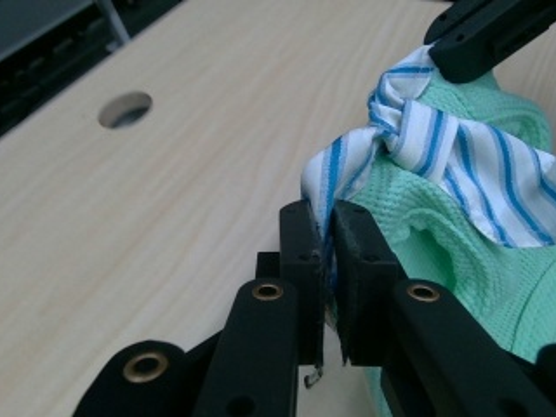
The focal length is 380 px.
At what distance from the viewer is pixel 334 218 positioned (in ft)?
0.301

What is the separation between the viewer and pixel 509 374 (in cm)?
4.9

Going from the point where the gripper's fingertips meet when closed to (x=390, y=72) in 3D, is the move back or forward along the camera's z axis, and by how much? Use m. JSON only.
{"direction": "forward", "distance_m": 0.026}

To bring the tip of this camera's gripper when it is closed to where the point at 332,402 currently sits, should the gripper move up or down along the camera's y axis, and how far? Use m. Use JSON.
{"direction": "down", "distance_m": 0.083}

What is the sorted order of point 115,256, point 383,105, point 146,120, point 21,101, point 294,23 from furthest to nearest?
1. point 21,101
2. point 294,23
3. point 146,120
4. point 115,256
5. point 383,105

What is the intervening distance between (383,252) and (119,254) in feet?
0.702

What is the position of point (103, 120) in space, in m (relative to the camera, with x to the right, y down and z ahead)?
(-0.154, -0.077, 0.336)

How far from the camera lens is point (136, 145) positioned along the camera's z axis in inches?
12.08

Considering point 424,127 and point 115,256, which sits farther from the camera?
point 115,256

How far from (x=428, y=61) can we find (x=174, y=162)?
198 millimetres

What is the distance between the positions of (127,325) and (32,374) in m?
0.055

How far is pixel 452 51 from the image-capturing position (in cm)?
14.2

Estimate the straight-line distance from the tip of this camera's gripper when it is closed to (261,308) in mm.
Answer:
51

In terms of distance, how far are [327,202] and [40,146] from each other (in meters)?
0.321

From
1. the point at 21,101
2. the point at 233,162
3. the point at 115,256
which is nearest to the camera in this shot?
the point at 115,256

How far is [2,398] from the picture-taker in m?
0.203

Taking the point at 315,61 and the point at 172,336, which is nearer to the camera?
the point at 172,336

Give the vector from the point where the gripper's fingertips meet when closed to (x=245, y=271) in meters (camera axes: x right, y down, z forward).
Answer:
(-0.032, 0.030, 0.109)

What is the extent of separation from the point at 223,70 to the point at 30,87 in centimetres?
172.9

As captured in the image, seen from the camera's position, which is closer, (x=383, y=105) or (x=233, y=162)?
(x=383, y=105)

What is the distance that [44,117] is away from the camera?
352 millimetres

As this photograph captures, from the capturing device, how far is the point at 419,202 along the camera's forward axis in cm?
10.7

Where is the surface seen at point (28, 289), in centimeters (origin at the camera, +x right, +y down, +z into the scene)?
(-15.8, 5.1, 24.2)

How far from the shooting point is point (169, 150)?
11.68 inches

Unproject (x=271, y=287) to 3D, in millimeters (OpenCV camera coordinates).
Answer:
(-1, 15, 71)

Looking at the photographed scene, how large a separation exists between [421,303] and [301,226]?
0.107 ft

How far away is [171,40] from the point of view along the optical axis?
395 mm
